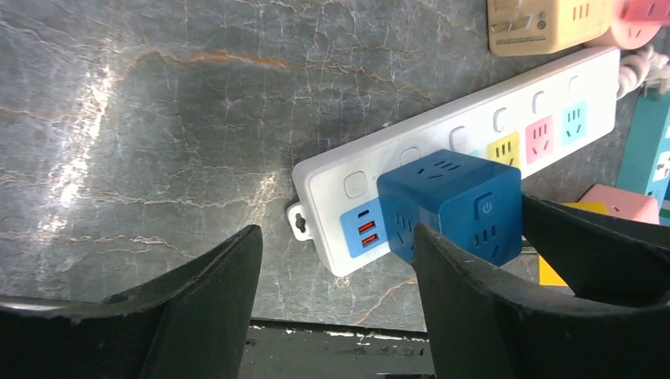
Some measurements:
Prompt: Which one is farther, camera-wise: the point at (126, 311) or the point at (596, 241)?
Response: point at (596, 241)

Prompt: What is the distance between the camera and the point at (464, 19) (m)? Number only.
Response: 0.248

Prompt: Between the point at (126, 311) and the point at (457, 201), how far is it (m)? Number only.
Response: 0.148

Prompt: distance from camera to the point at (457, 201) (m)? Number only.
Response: 0.172

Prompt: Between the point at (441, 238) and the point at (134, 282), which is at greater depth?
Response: point at (134, 282)

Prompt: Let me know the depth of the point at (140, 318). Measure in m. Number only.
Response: 0.060

